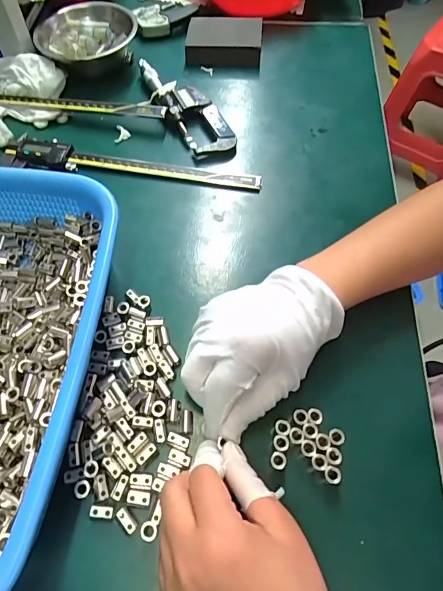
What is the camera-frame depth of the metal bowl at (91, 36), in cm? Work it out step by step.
Edge pixels: (34, 45), (136, 19)
Real span across the view: about 13.4 cm
Span in the image = sqrt((136 - 34)^2 + (45 - 19)^2) = 105 px
Focal length: about 400 px
Distance = focal length * real span / span in the image = 400 * 13.4 / 105 = 51.0 cm
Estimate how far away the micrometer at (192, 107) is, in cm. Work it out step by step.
Edge pixels: (142, 57), (209, 155)
Real span across the view: about 13.6 cm
Span in the image = sqrt((209 - 142)^2 + (155 - 57)^2) = 119 px
Distance = focal length * real span / span in the image = 400 * 13.6 / 119 = 45.7 cm
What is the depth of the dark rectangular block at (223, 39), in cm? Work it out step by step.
Edge pixels: (185, 42), (261, 42)
Real span across the view: about 10.0 cm
Span in the image = 261 - 185 = 76 px
Distance = focal length * real span / span in the image = 400 * 10.0 / 76 = 52.6 cm
